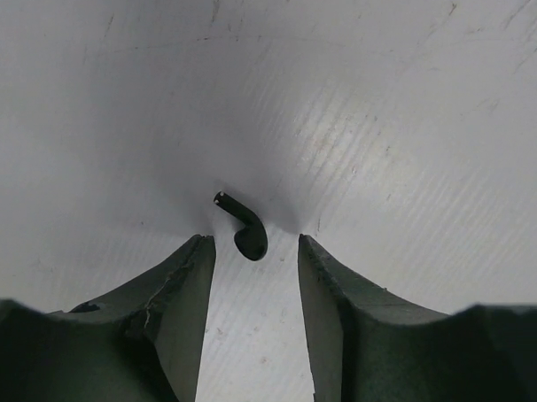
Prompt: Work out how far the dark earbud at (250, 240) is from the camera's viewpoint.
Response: Roughly 5.8 inches

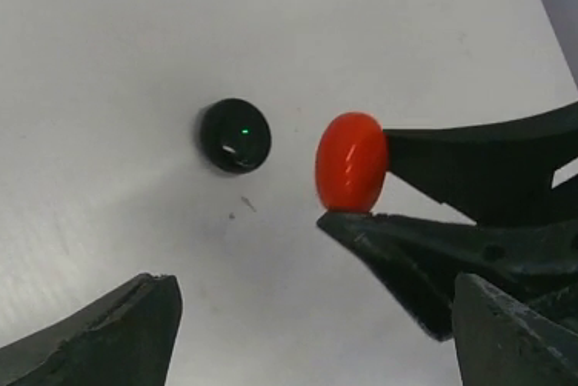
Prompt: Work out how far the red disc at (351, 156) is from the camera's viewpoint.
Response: Roughly 10.2 inches

